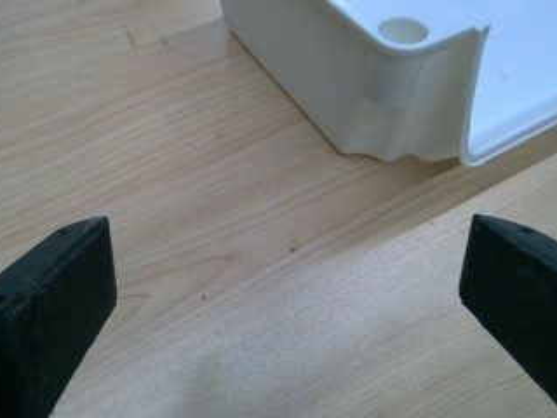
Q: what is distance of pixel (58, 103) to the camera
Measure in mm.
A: 226
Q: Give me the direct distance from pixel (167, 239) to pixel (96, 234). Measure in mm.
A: 93
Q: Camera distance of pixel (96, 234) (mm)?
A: 82
